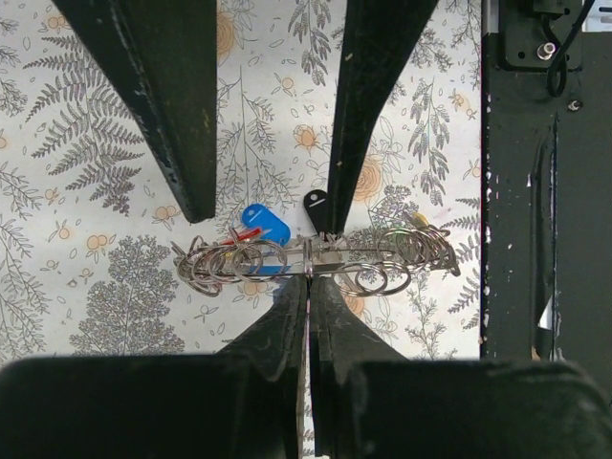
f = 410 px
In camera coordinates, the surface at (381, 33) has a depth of 7.5cm.
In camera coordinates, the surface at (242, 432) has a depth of 3.7cm.
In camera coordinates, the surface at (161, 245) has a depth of 34.0cm.
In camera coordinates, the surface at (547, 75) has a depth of 32.7cm.
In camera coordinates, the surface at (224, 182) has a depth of 34.3cm.
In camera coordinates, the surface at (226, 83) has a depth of 34.5cm.
